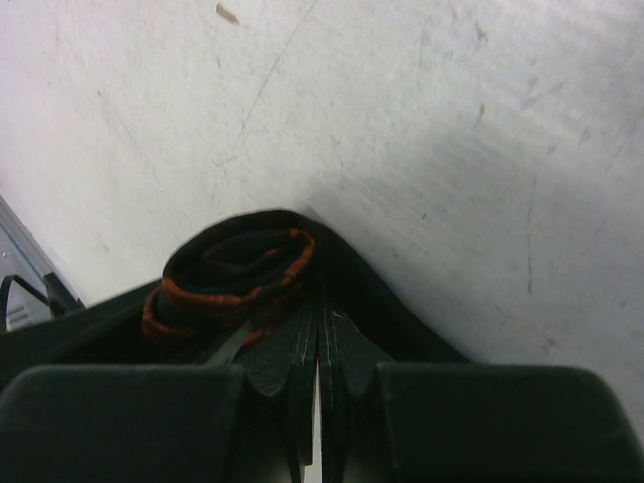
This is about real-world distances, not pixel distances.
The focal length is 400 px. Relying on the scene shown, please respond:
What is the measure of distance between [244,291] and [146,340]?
0.101 ft

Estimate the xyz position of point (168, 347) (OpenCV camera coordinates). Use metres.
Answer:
(-0.042, 0.030, 0.110)

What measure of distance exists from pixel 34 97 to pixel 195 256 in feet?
0.873

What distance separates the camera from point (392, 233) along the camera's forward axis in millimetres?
126

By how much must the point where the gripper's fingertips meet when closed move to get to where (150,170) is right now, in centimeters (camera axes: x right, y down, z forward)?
(-9.0, -5.7, 6.6)

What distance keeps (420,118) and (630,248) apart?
0.189 feet

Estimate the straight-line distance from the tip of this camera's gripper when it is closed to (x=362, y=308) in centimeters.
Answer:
2.1

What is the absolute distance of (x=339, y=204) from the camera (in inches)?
5.37

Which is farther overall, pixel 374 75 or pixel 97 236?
pixel 97 236

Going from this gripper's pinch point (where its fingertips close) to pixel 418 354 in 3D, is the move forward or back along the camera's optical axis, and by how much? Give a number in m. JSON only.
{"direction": "back", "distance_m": 0.018}

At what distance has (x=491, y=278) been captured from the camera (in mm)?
110

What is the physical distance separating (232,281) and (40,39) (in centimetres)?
23.7

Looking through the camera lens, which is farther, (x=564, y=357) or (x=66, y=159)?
(x=66, y=159)

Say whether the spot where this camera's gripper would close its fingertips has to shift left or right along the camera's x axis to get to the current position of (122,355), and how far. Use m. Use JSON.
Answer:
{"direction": "left", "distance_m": 0.049}

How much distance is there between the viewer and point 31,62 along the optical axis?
0.885 ft

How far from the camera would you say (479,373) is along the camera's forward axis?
0.105 ft

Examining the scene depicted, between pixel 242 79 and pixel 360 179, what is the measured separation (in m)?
0.060

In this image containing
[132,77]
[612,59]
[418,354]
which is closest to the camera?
[612,59]

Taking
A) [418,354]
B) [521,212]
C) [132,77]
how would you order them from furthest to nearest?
[132,77], [418,354], [521,212]

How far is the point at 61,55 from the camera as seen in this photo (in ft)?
0.773

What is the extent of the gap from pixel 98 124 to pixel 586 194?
0.825 feet

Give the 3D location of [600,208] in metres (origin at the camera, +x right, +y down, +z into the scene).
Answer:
(0.062, -0.007, 0.087)

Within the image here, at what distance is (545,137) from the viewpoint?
0.089m

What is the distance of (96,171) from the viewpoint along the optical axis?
26.4 centimetres

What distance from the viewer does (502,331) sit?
0.372 ft

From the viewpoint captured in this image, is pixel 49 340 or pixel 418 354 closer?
pixel 49 340

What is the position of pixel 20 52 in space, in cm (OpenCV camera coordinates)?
(-21.0, -13.2, 27.6)
